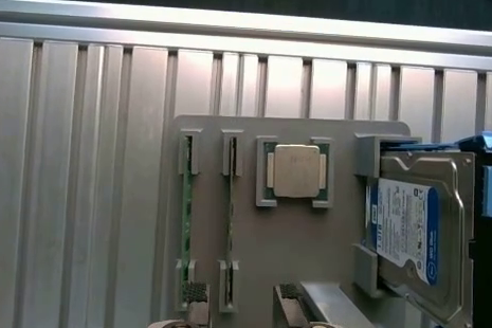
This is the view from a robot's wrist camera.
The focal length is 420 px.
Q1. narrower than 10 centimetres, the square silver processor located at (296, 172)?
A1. yes

